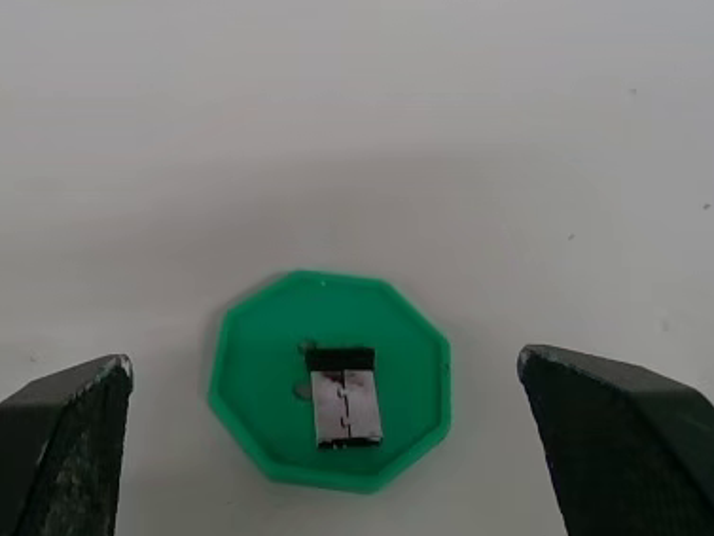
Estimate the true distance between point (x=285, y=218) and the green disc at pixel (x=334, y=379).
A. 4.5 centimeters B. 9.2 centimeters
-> A.
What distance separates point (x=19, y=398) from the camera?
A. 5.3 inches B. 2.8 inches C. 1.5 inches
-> B.
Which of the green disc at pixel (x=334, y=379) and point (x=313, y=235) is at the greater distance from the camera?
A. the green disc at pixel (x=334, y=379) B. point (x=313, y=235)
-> B.
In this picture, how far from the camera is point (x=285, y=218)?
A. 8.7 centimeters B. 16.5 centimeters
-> B.
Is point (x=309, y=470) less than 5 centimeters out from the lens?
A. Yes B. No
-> B.
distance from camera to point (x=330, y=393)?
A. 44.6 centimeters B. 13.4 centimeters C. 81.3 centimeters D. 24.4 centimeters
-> B.
